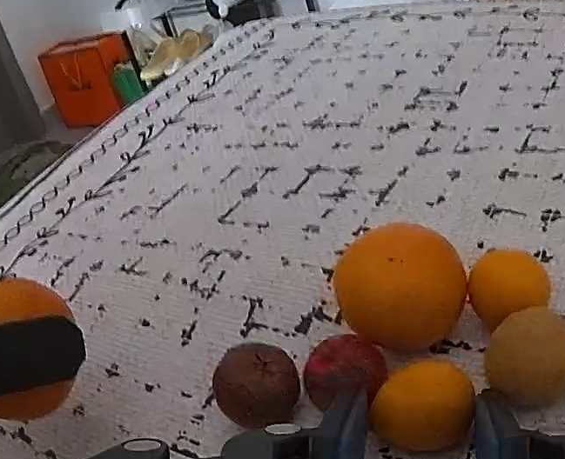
How far does the spot at [420, 94] lie from the point of view of this shot, in mm?
=> Approx. 324 mm
What's the depth to the spot at [416, 122], in mm?
=> Approx. 300 mm
Could you check if the spot at [376, 207] is closer to the camera than 500 mm? (yes/no)
=> Yes
Estimate the distance between the camera and the spot at [47, 197]. Use mm.
=> Approx. 364 mm
checking depth order, the spot at [343, 83] or the spot at [398, 153] nearer the camera?
=> The spot at [398, 153]
How far off is the spot at [211, 217] from the spot at [398, 153], in mm?
=> Approx. 86 mm
